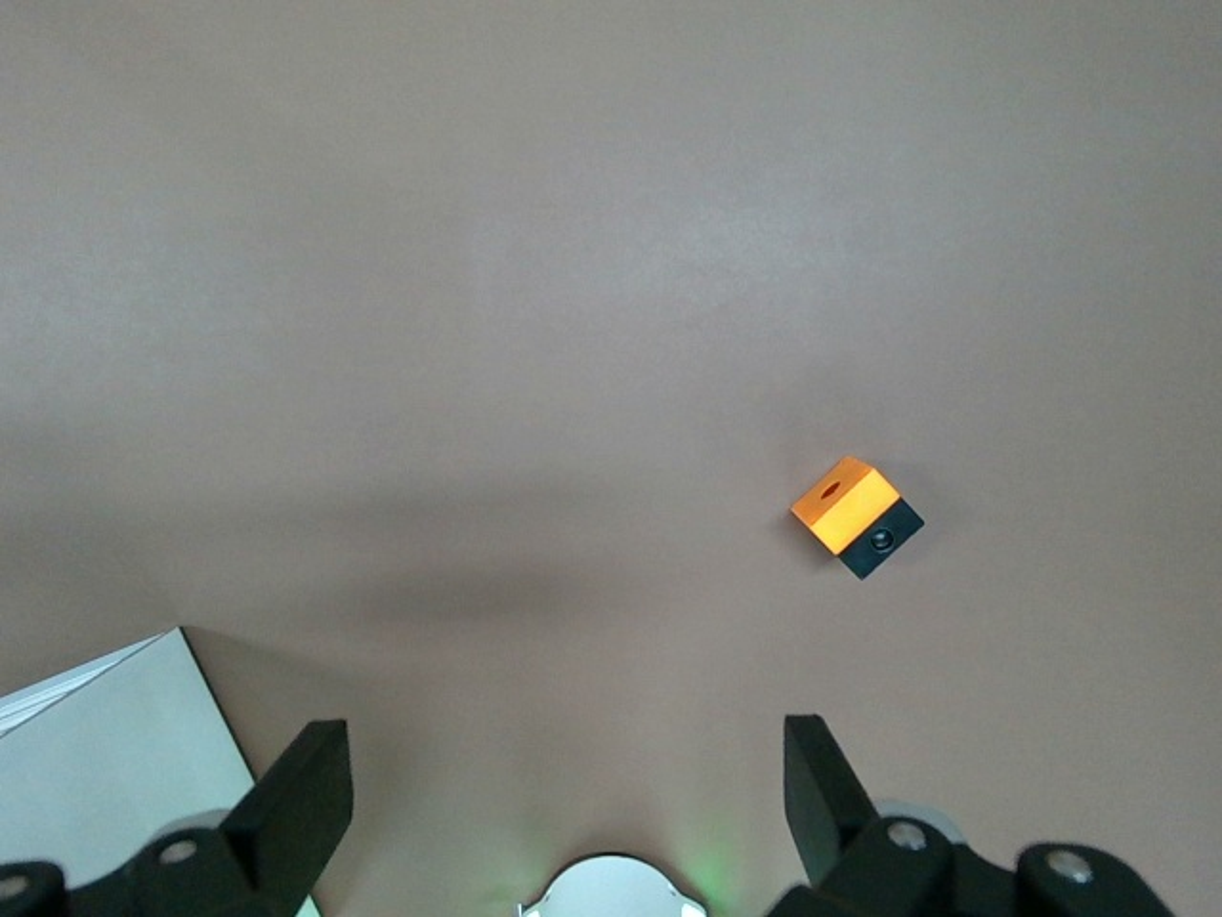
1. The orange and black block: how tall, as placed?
Roughly 0.075 metres
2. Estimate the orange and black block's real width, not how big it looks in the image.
Roughly 0.084 metres
